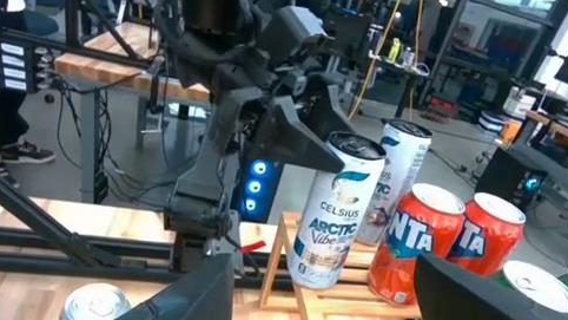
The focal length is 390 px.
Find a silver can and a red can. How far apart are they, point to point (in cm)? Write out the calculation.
Silver can: pixel (97, 304), depth ≈ 37.2 cm
Red can: pixel (424, 227), depth ≈ 35.9 cm
Gap in the image plane ≈ 32.4 cm
Depth gap = 37.2 − 35.9 = 1.3 cm
Straight-line distance = √(gap in the image plane² + depth gap²) = √(32.4² + 1.3²) = 32.4 cm
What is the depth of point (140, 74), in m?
1.400
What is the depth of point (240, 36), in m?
0.359
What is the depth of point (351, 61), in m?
3.688
